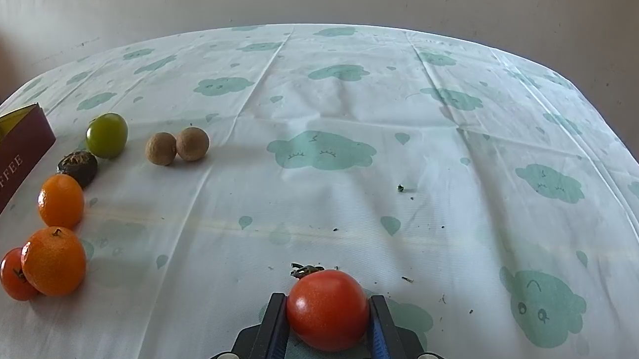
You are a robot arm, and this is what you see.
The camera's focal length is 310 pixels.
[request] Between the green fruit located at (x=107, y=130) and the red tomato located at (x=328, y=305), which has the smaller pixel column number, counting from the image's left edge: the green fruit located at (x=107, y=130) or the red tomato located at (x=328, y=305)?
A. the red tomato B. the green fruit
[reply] B
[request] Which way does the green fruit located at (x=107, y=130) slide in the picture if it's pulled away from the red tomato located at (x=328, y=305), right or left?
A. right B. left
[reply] B
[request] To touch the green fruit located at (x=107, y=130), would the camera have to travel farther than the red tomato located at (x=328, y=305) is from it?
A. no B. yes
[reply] B
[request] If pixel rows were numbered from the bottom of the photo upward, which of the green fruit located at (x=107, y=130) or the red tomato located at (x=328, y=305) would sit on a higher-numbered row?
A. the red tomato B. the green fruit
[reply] B
